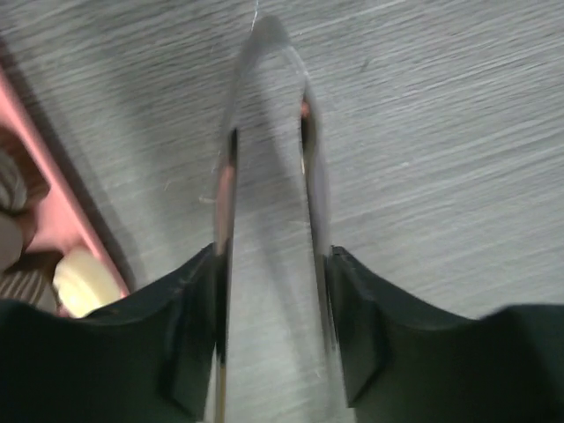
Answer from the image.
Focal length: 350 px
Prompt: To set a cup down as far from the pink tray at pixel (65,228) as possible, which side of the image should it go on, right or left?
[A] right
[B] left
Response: A

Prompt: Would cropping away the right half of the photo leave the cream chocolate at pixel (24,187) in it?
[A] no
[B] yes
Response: B

